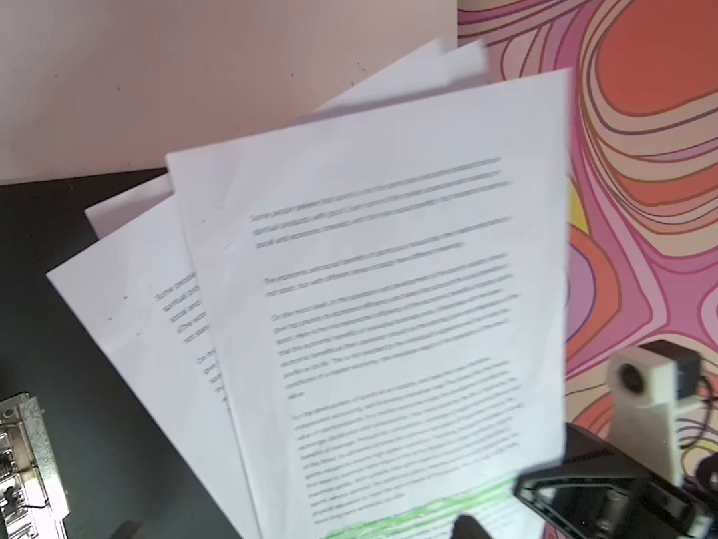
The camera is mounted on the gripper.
Prompt: Pixel (44, 394) is how far from pixel (677, 162) in centimeters? Number only.
Response: 77.5

Prompt: Pixel (269, 345) is how far from pixel (532, 393) in centimeters? Number only.
Response: 17.2

Prompt: Pixel (669, 64) is how far from pixel (436, 521) in centimeters? Number only.
Response: 64.8

